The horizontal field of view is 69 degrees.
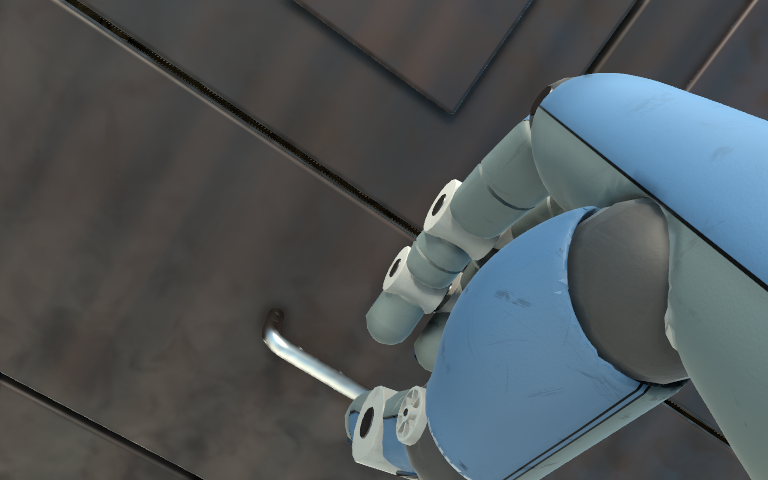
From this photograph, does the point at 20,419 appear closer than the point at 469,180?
No

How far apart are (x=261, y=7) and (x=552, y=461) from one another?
26.5cm

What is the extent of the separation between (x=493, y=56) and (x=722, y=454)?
310 millimetres

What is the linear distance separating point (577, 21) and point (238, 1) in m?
0.186

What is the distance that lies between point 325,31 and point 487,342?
9.12 inches

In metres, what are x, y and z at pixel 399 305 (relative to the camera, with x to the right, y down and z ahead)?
(0.007, 0.031, 0.267)

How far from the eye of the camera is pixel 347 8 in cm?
30.0

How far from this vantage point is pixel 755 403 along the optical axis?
0.260 ft

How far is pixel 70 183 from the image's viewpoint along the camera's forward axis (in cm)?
31.4

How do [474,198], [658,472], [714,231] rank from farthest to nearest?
[658,472], [474,198], [714,231]

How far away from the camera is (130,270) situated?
1.073ft

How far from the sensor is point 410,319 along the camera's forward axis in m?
0.270

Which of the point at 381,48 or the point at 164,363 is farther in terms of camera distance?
the point at 164,363

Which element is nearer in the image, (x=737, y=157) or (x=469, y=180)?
(x=737, y=157)

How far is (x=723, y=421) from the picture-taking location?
0.088 metres

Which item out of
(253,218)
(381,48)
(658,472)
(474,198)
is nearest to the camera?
(474,198)

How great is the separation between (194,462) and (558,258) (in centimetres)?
31.8

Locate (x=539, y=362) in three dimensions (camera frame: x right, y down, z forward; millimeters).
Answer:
(33, 26, 118)

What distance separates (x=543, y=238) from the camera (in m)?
0.123

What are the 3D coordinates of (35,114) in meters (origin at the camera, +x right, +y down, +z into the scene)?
(-0.189, -0.068, 0.305)

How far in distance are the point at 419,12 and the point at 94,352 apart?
0.893 feet

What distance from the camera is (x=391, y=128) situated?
32.0 centimetres

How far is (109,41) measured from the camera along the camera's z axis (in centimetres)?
29.9
